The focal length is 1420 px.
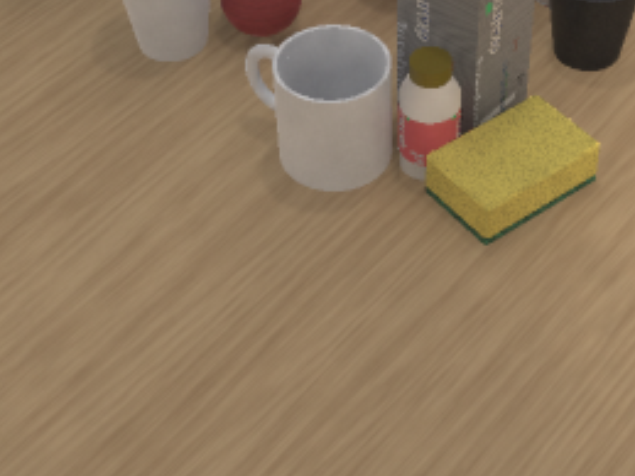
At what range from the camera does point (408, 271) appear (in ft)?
3.191

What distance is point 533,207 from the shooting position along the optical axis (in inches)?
38.98

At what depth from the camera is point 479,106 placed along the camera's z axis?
1017 mm

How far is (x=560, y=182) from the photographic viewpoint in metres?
0.992

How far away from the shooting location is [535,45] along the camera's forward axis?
3.692 feet

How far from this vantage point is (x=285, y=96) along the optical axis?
0.978 meters

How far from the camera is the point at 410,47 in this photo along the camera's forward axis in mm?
1021

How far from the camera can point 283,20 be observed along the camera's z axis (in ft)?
3.665
